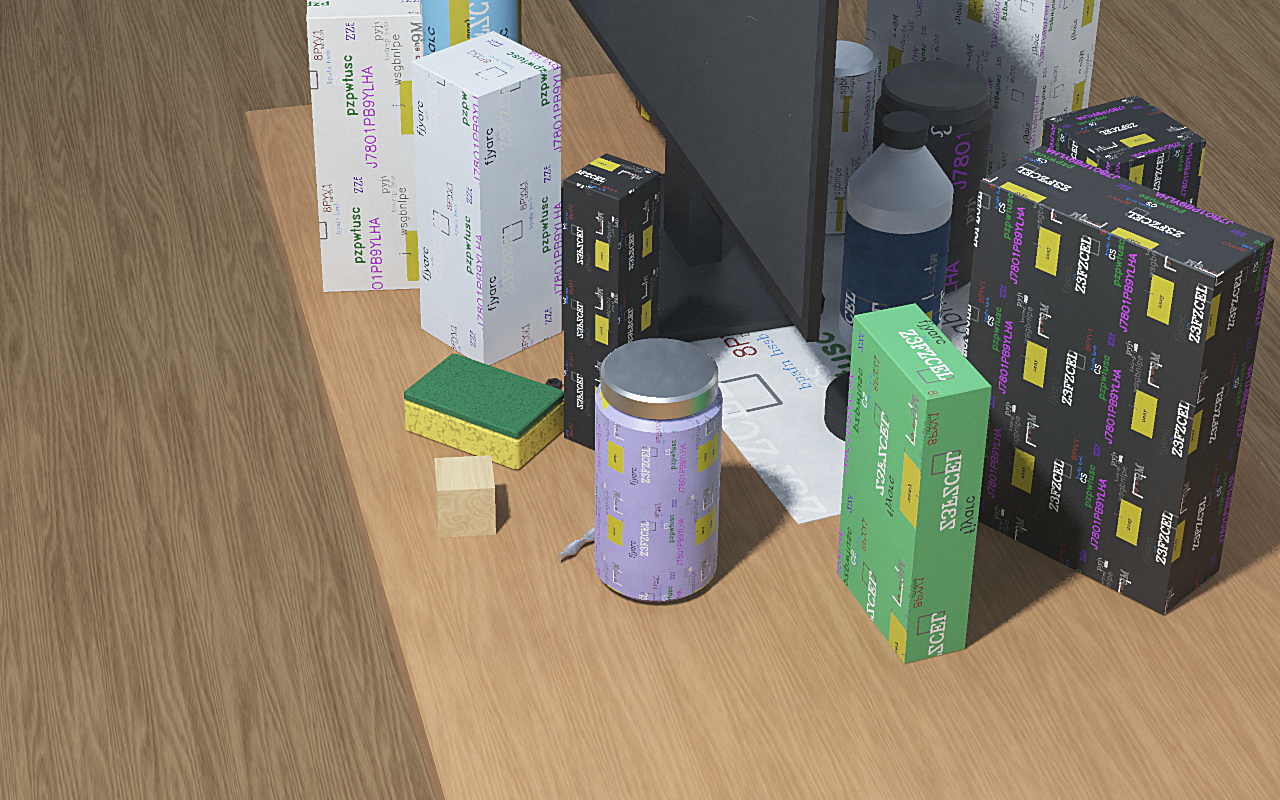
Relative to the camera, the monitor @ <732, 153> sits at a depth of 168 cm.
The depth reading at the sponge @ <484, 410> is 165 cm.
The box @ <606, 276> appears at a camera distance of 159 cm.
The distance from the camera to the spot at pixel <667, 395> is 146 cm.
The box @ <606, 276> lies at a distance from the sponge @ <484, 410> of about 13 cm.
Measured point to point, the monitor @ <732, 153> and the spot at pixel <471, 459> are 26 cm apart.
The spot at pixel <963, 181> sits 178 cm from the camera.
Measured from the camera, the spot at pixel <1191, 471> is 148 cm away.
